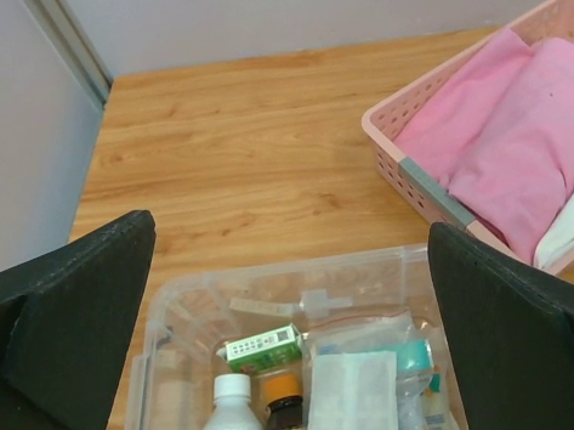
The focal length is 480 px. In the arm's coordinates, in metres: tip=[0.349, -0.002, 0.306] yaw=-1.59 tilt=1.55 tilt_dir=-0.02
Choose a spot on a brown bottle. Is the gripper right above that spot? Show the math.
Brown bottle: pixel (285, 426)
Spot straight below the gripper: (344, 406)
Offset right in the image ≈ -0.043 m
Offset up in the image ≈ -0.011 m
Image right, in the arm's axes = (cos(yaw), sin(yaw)) = (cos(-1.59), sin(-1.59)) = (-0.019, -1.000)
Image up, in the arm's axes = (-sin(yaw), cos(yaw)) = (1.000, -0.019)
Move = offset right × image right + offset up × image up = -0.043 × (-0.019, -1.000) + (-0.011) × (1.000, -0.019) = (-0.010, 0.043) m
New position = tip + move = (0.349, -0.002) + (-0.010, 0.043) = (0.339, 0.041) m
Length of the move = √((-0.010)² + 0.043²) = 0.044 m
Lined up (within 0.02 m)? 0.044 ≥ 0.02, so no
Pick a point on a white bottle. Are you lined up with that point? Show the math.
White bottle: pixel (233, 429)
Spot straight below the gripper: (344, 406)
Offset right in the image ≈ -0.081 m
Offset up in the image ≈ -0.013 m
Image right, in the arm's axes = (cos(yaw), sin(yaw)) = (cos(-1.59), sin(-1.59)) = (-0.019, -1.000)
Image up, in the arm's axes = (-sin(yaw), cos(yaw)) = (1.000, -0.019)
Move = offset right × image right + offset up × image up = -0.081 × (-0.019, -1.000) + (-0.013) × (1.000, -0.019) = (-0.011, 0.081) m
New position = tip + move = (0.349, -0.002) + (-0.011, 0.081) = (0.338, 0.079) m
Length of the move = √((-0.011)² + 0.081²) = 0.082 m
Lined up (within 0.02 m)? 0.082 ≥ 0.02, so no
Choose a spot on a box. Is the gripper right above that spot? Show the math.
Box: pixel (204, 311)
Spot straight below the gripper: (344, 406)
Offset right in the image ≈ -0.101 m
Offset up in the image ≈ 0.062 m
Image right, in the arm's axes = (cos(yaw), sin(yaw)) = (cos(-1.59), sin(-1.59)) = (-0.019, -1.000)
Image up, in the arm's axes = (-sin(yaw), cos(yaw)) = (1.000, -0.019)
Move = offset right × image right + offset up × image up = -0.101 × (-0.019, -1.000) + 0.062 × (1.000, -0.019) = (0.064, 0.100) m
New position = tip + move = (0.349, -0.002) + (0.064, 0.100) = (0.413, 0.098) m
Length of the move = √(0.064² + 0.100²) = 0.119 m
Lined up (within 0.02 m)? 0.119 ≥ 0.02, so no
